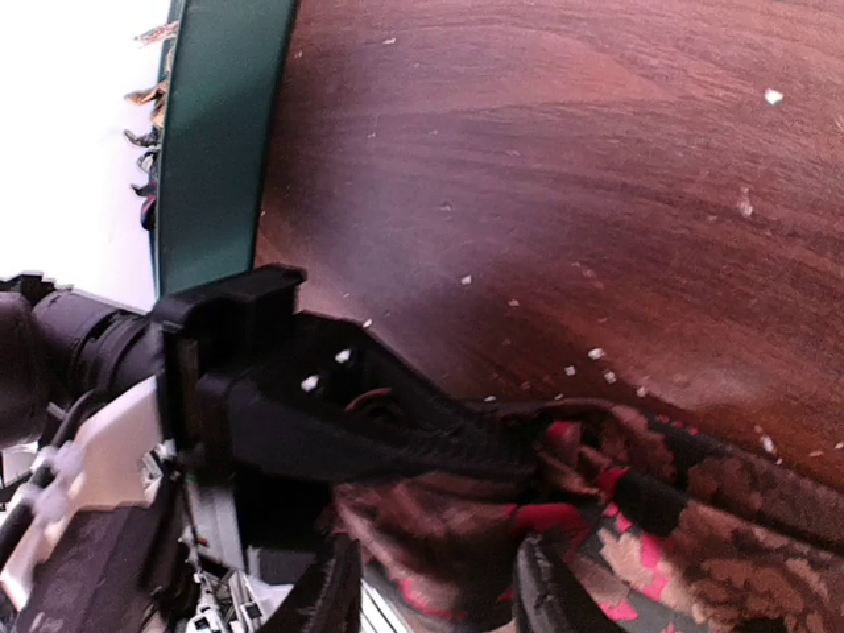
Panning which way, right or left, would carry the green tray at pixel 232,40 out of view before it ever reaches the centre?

Right.

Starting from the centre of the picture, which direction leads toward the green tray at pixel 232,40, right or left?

Left.

